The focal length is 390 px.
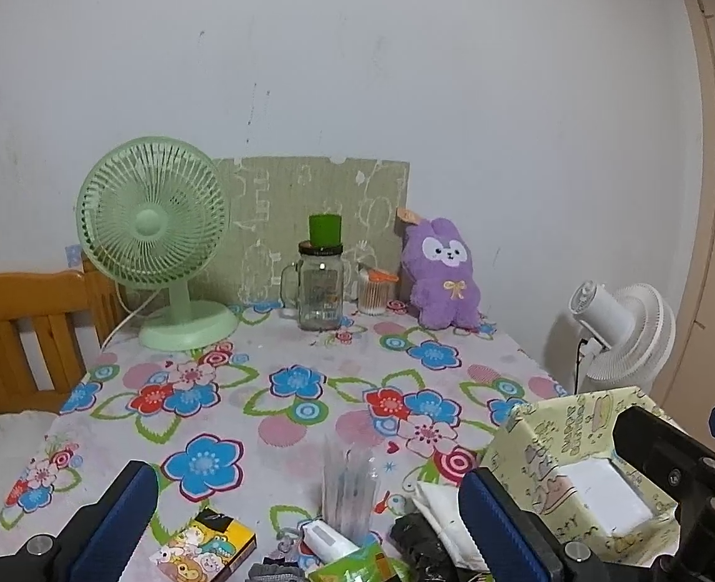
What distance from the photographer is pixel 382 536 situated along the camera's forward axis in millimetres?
273

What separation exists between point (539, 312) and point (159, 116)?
95.1 cm

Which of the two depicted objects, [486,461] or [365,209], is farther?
[365,209]

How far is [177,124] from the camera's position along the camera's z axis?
0.61m

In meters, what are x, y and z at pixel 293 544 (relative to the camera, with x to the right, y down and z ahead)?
(-0.047, 0.202, 0.258)

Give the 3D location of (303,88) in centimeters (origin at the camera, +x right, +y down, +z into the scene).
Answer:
(-8.6, -38.0, 64.1)

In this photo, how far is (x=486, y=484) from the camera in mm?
97

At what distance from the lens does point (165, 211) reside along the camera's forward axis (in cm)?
44.3

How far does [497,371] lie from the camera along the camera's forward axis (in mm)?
550

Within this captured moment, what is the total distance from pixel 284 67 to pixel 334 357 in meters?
0.53

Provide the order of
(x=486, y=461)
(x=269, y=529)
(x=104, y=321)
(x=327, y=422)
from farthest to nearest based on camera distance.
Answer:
1. (x=104, y=321)
2. (x=327, y=422)
3. (x=486, y=461)
4. (x=269, y=529)

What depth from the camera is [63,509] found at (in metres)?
0.24

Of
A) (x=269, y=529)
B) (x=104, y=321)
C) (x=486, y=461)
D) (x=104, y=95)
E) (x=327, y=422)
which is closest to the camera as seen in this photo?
(x=269, y=529)

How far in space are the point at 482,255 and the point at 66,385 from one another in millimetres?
980

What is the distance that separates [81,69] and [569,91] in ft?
3.40

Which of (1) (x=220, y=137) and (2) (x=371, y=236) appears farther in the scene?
(2) (x=371, y=236)

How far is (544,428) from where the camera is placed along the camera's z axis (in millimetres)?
308

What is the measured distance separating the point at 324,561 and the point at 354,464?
3.19 inches

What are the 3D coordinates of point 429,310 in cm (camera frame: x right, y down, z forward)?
(12.8, 3.2, 67.3)

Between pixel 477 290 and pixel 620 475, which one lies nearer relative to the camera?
pixel 620 475

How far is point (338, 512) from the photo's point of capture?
25.6 centimetres

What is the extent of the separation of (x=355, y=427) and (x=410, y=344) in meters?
0.23

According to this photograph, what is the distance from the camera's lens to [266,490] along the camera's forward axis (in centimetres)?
31.1
